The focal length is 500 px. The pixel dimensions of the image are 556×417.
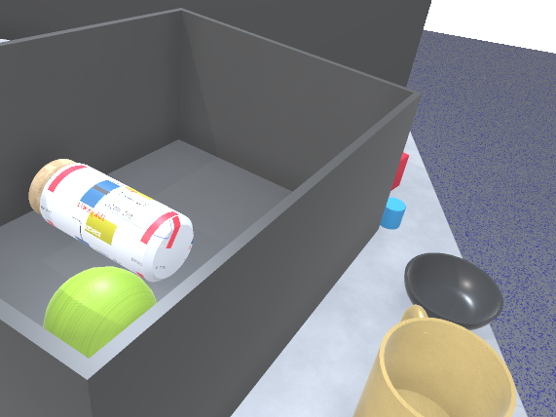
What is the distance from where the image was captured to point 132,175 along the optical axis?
59.0 centimetres

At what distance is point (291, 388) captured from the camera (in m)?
0.39

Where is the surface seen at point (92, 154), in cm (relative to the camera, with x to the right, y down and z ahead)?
(-20.0, -5.8, 55.4)

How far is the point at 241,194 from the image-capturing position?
0.59m

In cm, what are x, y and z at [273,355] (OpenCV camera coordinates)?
(-0.3, 11.7, 39.5)

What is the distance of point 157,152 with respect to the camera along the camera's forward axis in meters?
0.64

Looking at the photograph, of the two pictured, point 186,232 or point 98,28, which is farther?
point 98,28

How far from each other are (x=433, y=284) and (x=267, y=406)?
22.2cm

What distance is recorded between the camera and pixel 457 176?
7.872 feet

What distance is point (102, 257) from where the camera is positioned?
474 millimetres

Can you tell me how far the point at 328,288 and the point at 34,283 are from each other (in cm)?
25.9

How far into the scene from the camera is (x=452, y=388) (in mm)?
369

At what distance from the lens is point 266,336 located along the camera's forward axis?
0.36 metres

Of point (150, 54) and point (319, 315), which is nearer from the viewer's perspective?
point (319, 315)

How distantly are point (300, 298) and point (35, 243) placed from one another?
0.854 ft

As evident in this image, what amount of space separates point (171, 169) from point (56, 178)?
6.63 inches
